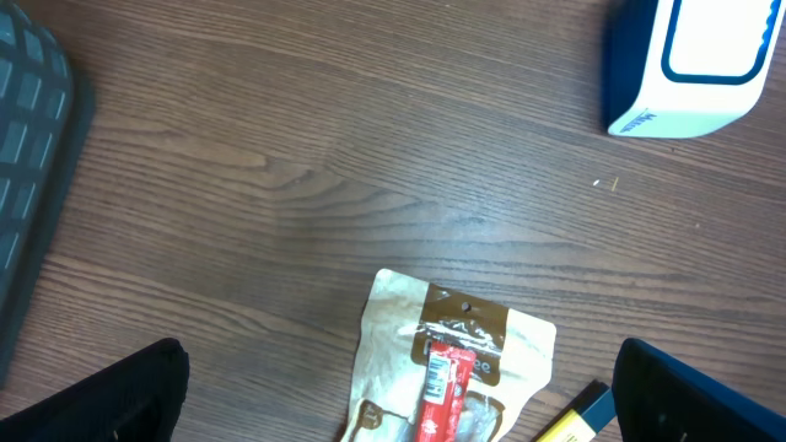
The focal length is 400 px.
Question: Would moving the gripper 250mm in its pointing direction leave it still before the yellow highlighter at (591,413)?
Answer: No

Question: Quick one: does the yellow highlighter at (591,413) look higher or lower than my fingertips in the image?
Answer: Lower

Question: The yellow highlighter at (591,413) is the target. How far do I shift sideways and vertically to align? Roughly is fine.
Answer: 157mm right and 204mm down

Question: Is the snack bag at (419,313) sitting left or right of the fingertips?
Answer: Right

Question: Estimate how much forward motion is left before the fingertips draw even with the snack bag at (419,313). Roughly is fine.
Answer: 183mm

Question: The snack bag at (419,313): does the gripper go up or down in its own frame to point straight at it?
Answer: Down

